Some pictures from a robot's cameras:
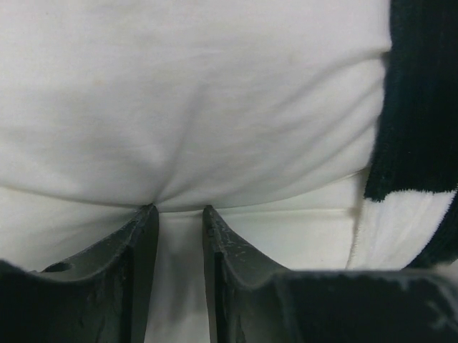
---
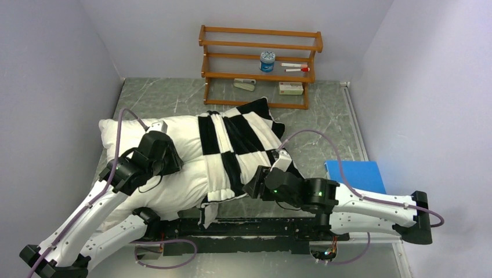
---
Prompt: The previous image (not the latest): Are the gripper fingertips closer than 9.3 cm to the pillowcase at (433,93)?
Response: no

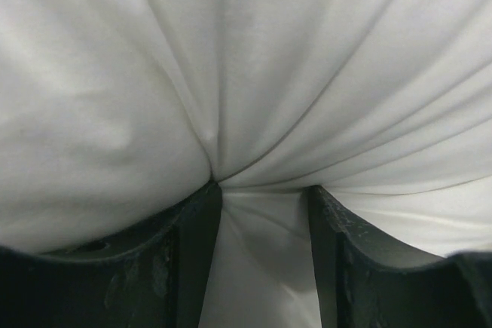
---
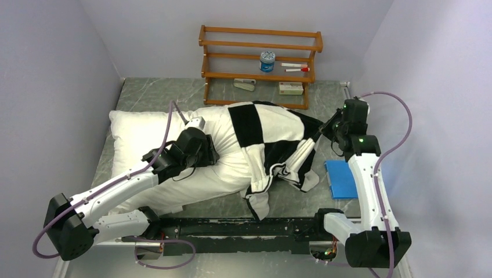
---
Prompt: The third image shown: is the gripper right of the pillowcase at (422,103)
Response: no

